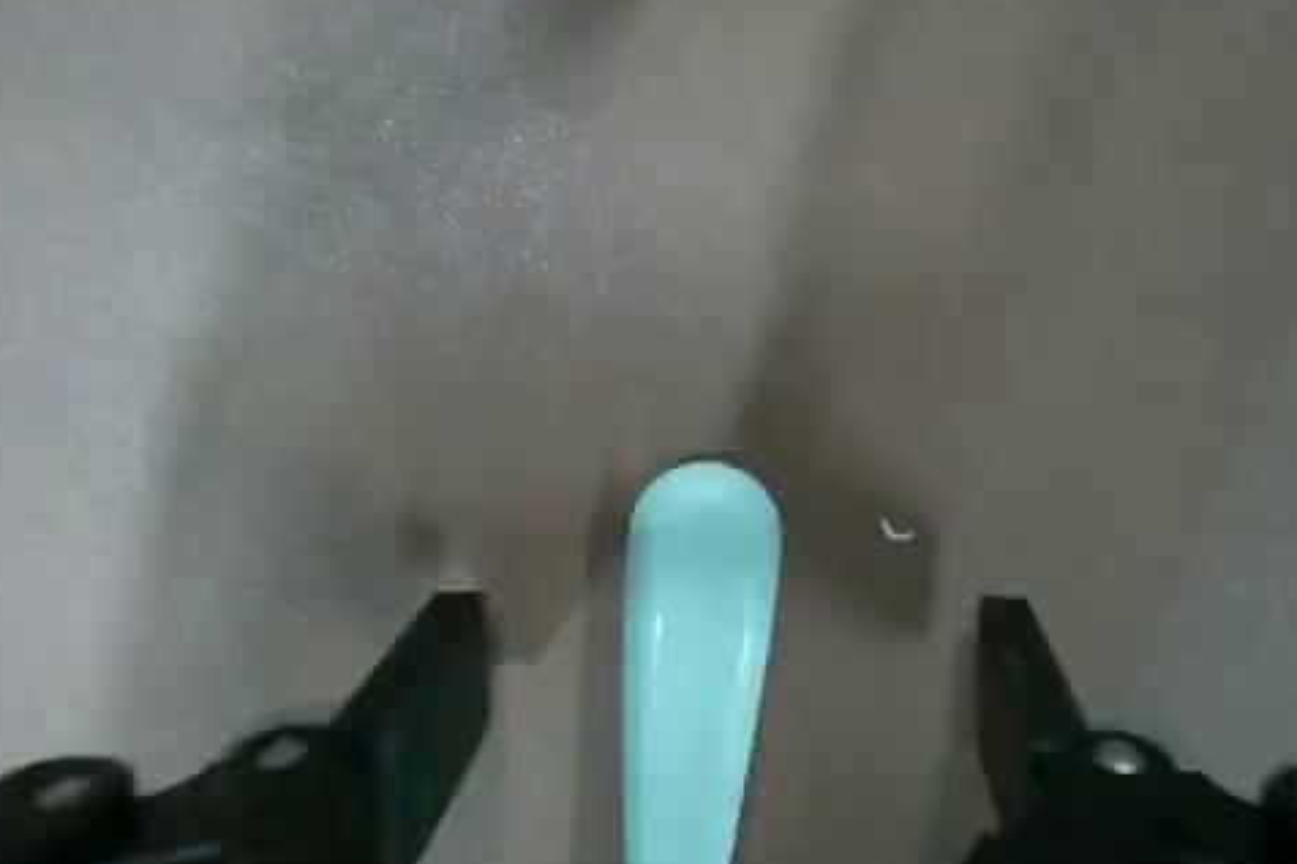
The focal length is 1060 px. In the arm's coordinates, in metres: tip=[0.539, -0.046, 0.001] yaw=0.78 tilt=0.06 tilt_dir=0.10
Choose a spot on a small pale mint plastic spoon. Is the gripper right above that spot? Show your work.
Small pale mint plastic spoon: pixel (701, 669)
Where the gripper would land: (736, 630)
Gap right in the picture: about -0.005 m
Gap up in the picture: about -0.002 m
Picture right, in the arm's axes = (cos(yaw), sin(yaw)) = (cos(0.78), sin(0.78)) = (0.711, 0.703)
Picture up, in the arm's axes = (-sin(yaw), cos(yaw)) = (-0.703, 0.711)
Move = gap right * picture right + gap up * picture up = -0.005 * (0.711, 0.703) + (-0.002) * (-0.703, 0.711) = (-0.002, -0.005) m
New position = tip + move = (0.539, -0.046) + (-0.002, -0.005) = (0.537, -0.051) m
Distance to move = sqrt((-0.002)^2 + (-0.005)^2) = 0.005 m
Lined up (within 0.02 m)? 0.005 < 0.02, so yes
